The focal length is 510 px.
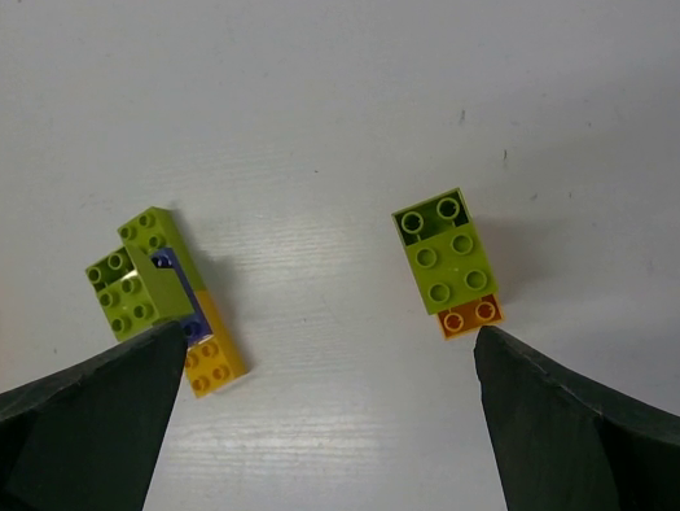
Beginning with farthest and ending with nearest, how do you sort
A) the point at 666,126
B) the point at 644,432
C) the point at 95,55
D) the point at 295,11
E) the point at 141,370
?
the point at 95,55
the point at 295,11
the point at 666,126
the point at 141,370
the point at 644,432

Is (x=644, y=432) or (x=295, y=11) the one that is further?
(x=295, y=11)

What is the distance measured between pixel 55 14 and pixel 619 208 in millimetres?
410

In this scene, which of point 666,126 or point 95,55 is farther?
point 95,55

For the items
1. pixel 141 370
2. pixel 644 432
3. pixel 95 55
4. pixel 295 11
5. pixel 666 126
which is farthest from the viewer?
pixel 95 55

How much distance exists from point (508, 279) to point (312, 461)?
168 millimetres

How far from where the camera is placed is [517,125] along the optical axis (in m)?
0.301

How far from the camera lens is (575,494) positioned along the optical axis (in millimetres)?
83

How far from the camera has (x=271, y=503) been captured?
32.8cm

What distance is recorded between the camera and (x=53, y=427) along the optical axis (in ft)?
0.280

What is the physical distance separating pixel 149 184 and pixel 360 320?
176mm

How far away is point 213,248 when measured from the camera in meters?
0.344

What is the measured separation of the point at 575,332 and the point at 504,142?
0.119 metres

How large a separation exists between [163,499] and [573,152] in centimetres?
34.9

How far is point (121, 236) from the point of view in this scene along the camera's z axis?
338 mm

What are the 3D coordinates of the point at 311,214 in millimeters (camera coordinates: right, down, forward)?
(-18, -26, 329)

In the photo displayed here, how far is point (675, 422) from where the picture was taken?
7.9 cm

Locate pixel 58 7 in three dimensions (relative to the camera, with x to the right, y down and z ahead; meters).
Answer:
(-0.208, -0.183, 0.381)

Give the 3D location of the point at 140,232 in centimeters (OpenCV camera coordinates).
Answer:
(-13.1, -1.5, 33.6)

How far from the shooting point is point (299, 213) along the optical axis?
33.1 cm

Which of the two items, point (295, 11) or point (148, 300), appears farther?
point (295, 11)

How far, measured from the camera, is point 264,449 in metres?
0.330

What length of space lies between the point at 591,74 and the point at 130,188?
306mm
